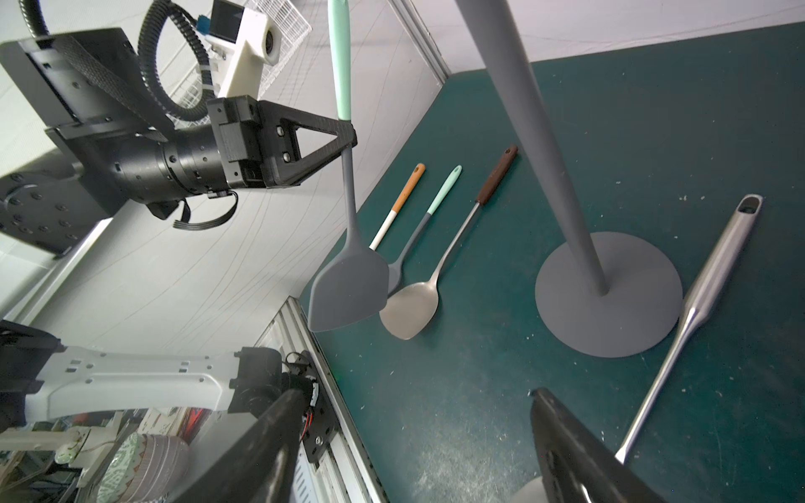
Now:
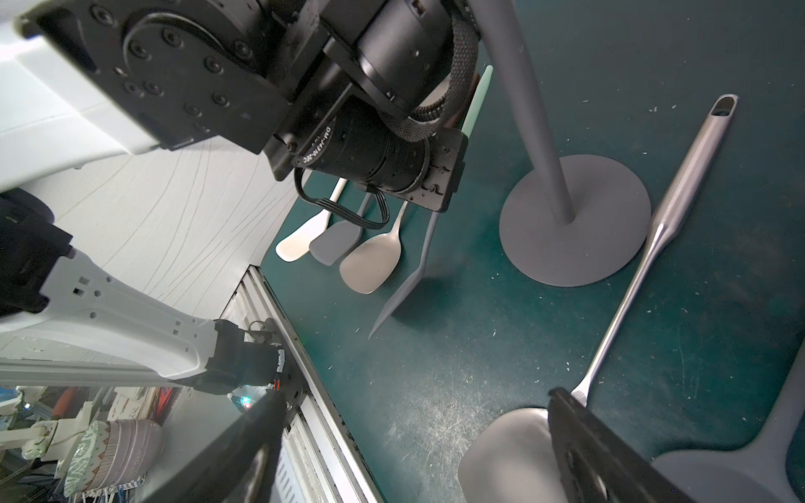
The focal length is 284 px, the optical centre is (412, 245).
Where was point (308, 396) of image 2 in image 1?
[339, 434]
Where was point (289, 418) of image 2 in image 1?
[319, 454]
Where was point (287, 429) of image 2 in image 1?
[314, 463]
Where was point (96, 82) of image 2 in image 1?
moved
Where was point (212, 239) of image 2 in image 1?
[261, 270]
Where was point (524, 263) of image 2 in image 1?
[559, 328]
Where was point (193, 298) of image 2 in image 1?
[236, 323]
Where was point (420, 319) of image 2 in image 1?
[455, 370]
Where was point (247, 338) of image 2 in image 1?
[283, 369]
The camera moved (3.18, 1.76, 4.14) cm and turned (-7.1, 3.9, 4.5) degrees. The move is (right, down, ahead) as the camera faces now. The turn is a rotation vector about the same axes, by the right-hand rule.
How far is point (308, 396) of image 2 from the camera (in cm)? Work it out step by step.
Match in image 1: (339, 434)
Lens distortion: small, but non-square pixels can throw off triangulation
Depth ~ 43.8 cm
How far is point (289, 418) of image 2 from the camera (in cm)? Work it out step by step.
Match in image 1: (319, 454)
Lens distortion: small, but non-square pixels can throw off triangulation
Depth ~ 43.4 cm
